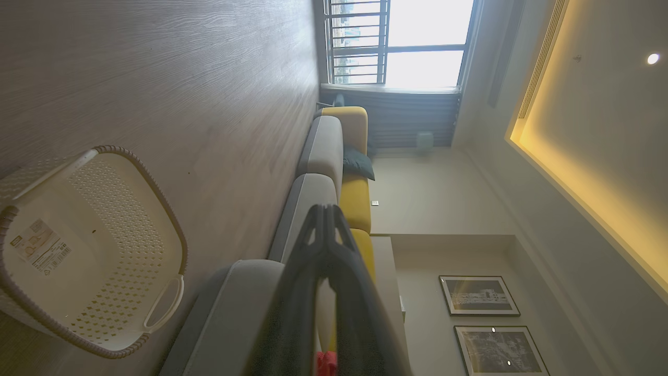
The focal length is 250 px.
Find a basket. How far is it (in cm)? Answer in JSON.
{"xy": [78, 250], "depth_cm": 43.4}
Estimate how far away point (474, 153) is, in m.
3.608
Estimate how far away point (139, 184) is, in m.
0.427
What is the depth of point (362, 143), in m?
3.025
